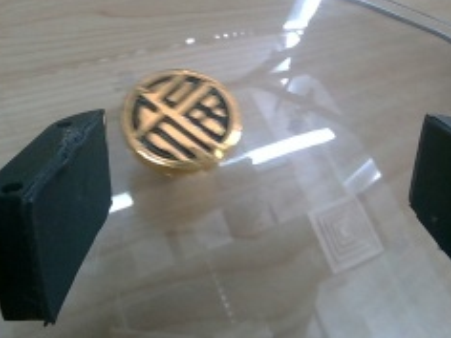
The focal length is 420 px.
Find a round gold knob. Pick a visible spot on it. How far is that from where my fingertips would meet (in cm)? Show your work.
Where the fingertips would meet: at (258, 151), depth: about 11.4 cm
Round gold knob: at (182, 119), depth: about 11.6 cm
Forward = object depth - fingertip depth = 11.6 - 11.4 = 0.2 cm
Right of the fingertips: about -2.1 cm
Down from the fingertips: about -0.9 cm
Total distance = sqrt(forward^2 + right^2 + down^2) = sqrt(0.2^2 + (-2.1)^2 + (-0.9)^2) = 2.3 cm
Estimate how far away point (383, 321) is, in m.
0.128
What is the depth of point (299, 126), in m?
0.161
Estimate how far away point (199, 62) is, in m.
0.170
